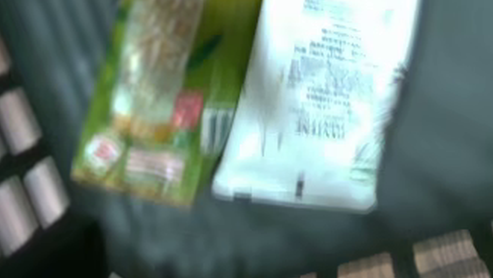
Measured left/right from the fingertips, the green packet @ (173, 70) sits 5.0 centimetres left.
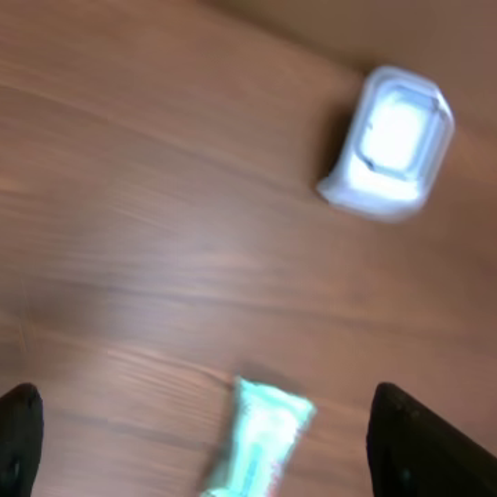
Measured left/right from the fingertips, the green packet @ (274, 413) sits 7.6 centimetres right.
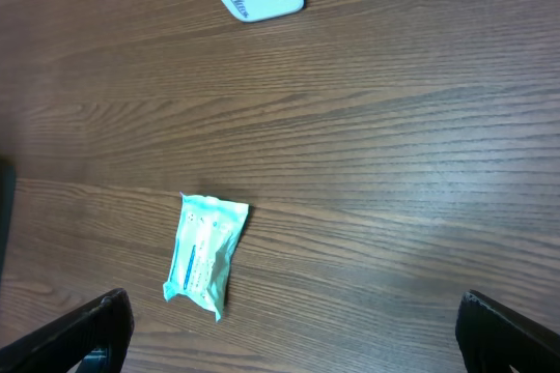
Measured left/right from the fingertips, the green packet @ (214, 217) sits 8.7 centimetres left.
